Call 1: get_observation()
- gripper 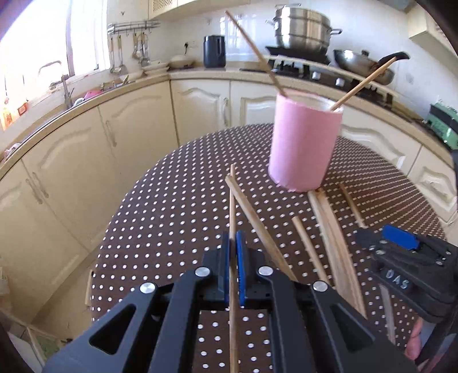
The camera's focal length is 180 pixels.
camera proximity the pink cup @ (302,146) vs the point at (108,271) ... point at (108,271)
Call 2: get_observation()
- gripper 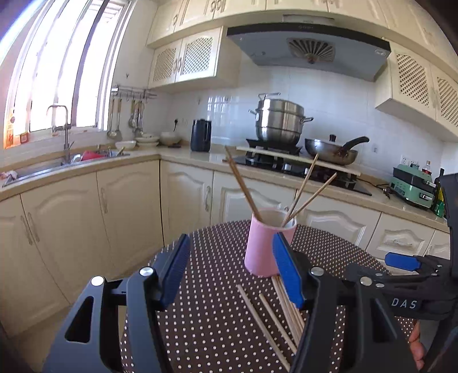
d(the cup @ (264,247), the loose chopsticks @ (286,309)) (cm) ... 11.6
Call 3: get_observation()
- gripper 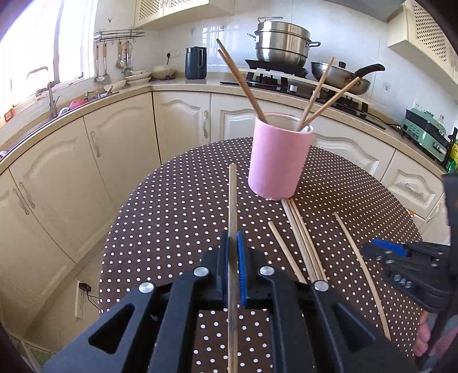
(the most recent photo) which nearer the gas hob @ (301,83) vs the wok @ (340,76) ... wok
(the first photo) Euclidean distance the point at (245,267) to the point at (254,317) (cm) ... 7.0
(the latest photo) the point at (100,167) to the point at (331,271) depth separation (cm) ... 54.0
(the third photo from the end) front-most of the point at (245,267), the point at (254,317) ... point at (245,267)
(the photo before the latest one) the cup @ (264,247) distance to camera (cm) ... 28.4
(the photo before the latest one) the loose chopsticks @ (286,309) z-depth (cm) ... 22.3
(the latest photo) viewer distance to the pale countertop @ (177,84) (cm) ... 72.8
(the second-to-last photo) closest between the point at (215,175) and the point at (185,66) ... point at (215,175)
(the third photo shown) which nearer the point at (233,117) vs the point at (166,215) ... point at (166,215)
